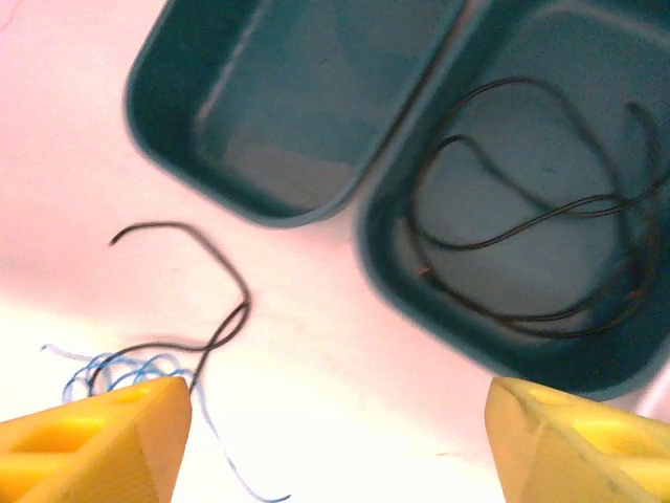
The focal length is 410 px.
How far across, left or right, is the teal bin located at (268, 102) from the jaws? Roughly is fine. Tell me briefly.
Answer:
Something like 5 cm to the left.
how far is the teal bin located at (268, 102) in front of gripper along the direction its pointing
Roughly is fine. Tell me briefly.
Answer:
25 cm ahead.
In the gripper's own coordinates, how far up or down is the teal bin located at (268, 102) from its approach axis? Roughly is fine. Tell me briefly.
Answer:
A correction of 3 cm up.
